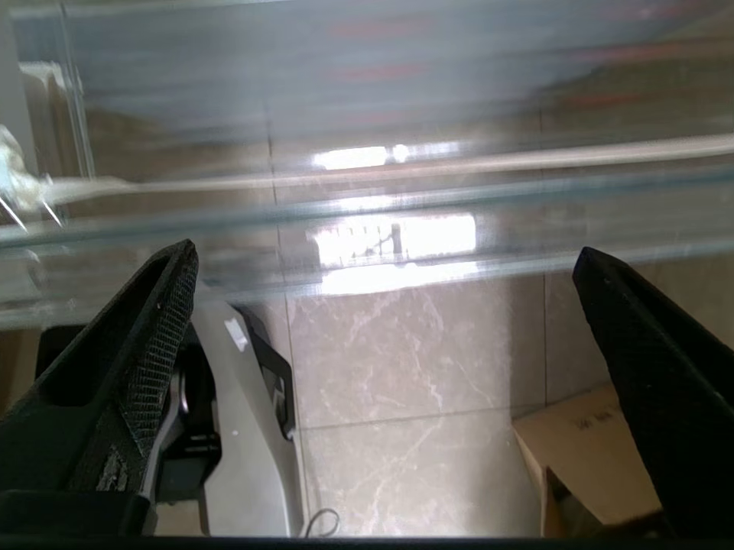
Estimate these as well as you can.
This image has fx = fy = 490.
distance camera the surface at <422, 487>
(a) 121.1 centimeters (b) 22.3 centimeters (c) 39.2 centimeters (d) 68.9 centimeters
a
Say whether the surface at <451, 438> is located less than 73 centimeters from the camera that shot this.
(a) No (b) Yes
a
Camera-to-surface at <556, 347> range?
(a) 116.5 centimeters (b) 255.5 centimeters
a
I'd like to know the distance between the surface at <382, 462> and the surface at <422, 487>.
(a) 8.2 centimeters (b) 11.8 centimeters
b
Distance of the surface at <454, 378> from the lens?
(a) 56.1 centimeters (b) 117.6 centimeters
b
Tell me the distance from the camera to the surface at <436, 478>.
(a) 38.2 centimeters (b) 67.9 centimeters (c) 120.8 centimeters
c
